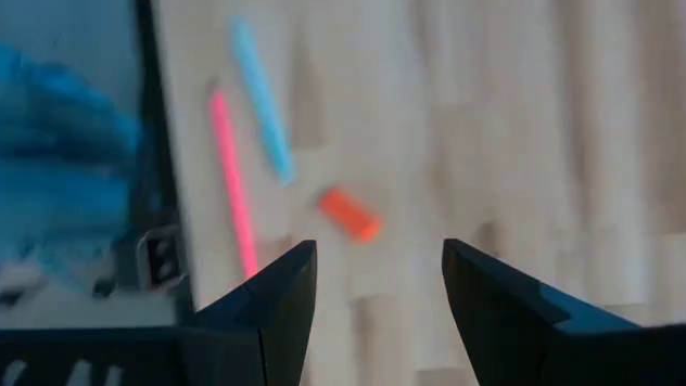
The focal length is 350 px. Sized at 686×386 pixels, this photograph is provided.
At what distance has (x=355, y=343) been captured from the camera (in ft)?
0.950

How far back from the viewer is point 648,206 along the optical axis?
9.92 inches

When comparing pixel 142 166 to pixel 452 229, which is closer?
pixel 452 229

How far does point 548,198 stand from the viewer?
26.3 centimetres

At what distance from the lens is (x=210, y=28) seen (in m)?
0.300

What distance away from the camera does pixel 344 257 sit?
0.947ft

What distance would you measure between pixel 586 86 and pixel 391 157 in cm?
15.4

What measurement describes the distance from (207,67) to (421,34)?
180mm

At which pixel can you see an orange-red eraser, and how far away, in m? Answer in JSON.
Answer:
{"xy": [348, 213], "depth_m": 0.282}

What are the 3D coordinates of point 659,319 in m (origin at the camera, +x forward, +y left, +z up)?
(0.254, -0.235, -0.094)

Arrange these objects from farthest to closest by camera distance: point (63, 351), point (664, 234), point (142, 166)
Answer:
point (142, 166)
point (664, 234)
point (63, 351)

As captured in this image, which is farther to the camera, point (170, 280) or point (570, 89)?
point (170, 280)

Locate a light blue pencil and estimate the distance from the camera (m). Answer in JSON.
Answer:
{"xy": [259, 95], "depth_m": 0.293}

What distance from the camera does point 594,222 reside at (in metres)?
0.258

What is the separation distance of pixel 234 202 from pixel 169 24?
0.541ft

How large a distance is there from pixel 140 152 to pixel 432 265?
267 mm

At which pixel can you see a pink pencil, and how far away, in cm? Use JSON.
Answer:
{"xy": [230, 183], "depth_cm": 29.7}

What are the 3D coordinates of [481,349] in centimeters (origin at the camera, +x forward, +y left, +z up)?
(8.1, -3.2, -3.7)

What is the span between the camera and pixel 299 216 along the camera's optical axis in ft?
0.963

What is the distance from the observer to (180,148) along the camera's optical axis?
0.308 meters
